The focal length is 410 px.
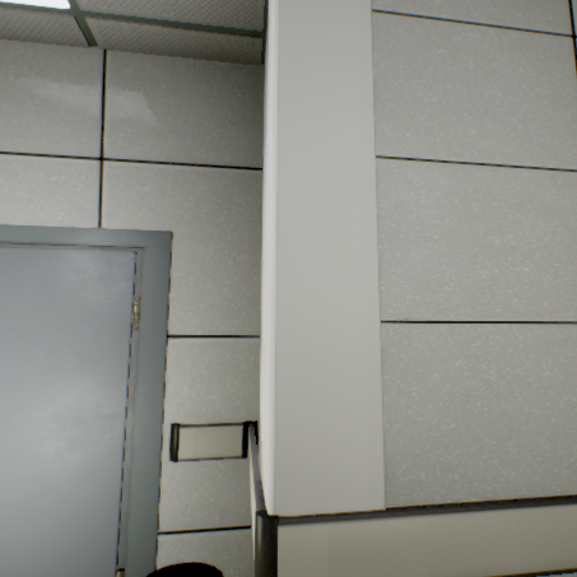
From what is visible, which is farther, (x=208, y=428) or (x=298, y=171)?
(x=208, y=428)

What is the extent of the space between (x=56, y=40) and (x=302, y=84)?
79.8 inches

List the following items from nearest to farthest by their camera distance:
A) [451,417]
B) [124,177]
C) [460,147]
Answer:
[451,417], [460,147], [124,177]

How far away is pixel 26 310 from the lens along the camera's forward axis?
7.25ft

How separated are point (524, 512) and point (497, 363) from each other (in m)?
0.38

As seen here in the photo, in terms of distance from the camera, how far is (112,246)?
2.30 metres

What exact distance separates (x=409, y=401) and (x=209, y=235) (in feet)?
5.32

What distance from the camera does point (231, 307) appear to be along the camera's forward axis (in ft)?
7.67

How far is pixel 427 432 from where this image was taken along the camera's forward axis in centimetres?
110

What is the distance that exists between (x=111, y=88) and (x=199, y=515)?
244 cm

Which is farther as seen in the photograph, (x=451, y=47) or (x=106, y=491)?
(x=106, y=491)

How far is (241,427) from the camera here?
2.20 meters

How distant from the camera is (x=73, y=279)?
2.25m

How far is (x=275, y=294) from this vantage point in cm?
107

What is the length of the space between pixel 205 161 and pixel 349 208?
156cm

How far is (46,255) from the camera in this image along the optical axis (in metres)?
2.26

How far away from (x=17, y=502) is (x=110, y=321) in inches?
37.7

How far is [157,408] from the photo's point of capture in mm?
2203

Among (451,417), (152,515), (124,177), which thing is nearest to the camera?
(451,417)

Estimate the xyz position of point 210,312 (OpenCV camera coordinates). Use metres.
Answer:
(-0.43, 0.13, 2.32)

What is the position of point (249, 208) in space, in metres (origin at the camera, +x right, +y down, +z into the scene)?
(-0.23, -0.48, 2.43)

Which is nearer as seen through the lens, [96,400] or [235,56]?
[96,400]

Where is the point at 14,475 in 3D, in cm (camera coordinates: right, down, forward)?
(-134, 92, 210)
